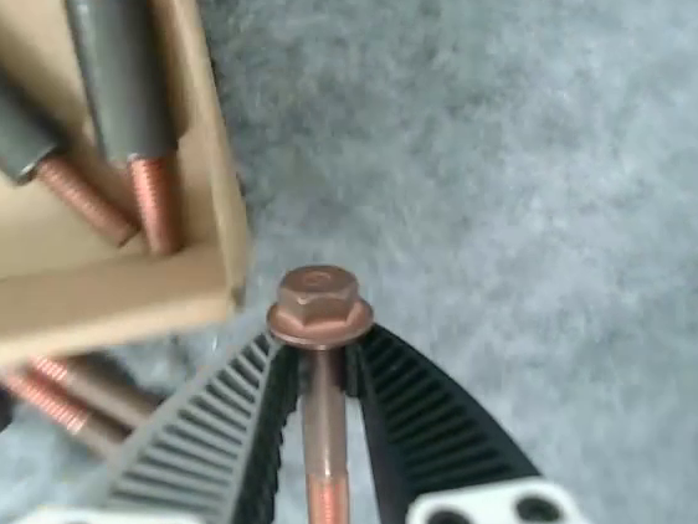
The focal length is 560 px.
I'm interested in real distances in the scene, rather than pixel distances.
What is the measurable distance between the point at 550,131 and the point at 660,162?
0.03 m

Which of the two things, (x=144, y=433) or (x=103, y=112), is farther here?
(x=103, y=112)

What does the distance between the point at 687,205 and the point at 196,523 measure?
0.493 ft

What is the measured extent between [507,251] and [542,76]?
0.155ft

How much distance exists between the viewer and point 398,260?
0.16 m

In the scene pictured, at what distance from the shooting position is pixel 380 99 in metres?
0.14

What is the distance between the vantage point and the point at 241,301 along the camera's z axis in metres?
0.12

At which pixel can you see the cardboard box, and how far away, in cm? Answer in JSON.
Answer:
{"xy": [106, 293], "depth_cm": 13.0}

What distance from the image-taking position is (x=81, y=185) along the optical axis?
0.14 m

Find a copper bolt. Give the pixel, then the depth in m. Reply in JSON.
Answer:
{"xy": [319, 306], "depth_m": 0.111}

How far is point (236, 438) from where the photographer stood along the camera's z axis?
9.0 centimetres

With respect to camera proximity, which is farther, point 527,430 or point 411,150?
point 527,430

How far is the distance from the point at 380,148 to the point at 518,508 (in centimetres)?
9.7

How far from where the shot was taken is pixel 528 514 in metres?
0.07

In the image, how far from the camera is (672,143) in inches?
5.90

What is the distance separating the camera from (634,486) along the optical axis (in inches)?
7.30

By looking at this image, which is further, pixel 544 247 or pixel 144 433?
pixel 544 247

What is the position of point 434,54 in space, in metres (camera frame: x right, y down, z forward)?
(0.021, -0.052, 0.140)

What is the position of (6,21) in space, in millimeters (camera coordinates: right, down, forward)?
(-80, -56, 134)
